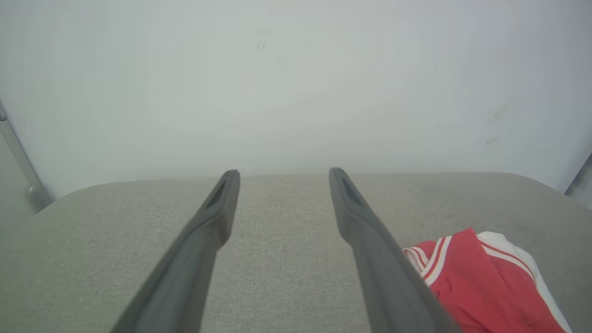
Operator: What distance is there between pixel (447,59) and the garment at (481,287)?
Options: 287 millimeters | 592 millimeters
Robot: 592 millimeters
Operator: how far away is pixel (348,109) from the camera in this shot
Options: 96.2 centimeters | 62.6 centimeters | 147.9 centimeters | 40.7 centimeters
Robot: 62.6 centimeters
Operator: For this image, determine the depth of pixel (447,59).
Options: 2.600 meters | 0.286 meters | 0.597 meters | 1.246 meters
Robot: 0.597 meters
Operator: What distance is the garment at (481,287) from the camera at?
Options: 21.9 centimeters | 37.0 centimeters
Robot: 21.9 centimeters
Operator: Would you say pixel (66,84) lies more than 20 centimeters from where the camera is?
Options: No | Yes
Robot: Yes
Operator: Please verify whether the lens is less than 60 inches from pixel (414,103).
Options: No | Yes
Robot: Yes
